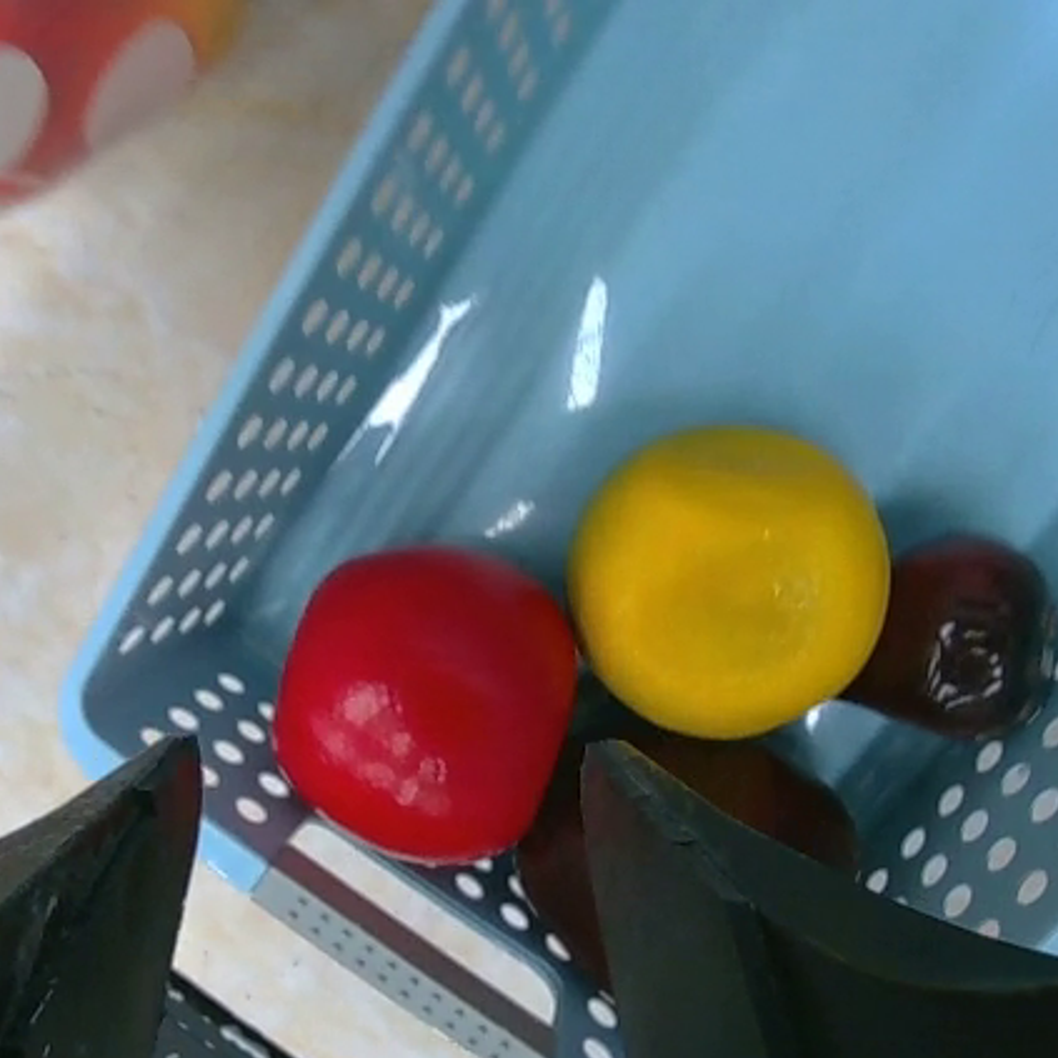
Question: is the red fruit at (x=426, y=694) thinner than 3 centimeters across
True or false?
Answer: false

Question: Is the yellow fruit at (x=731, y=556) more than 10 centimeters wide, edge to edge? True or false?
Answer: false

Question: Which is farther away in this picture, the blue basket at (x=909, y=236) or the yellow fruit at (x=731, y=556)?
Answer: the blue basket

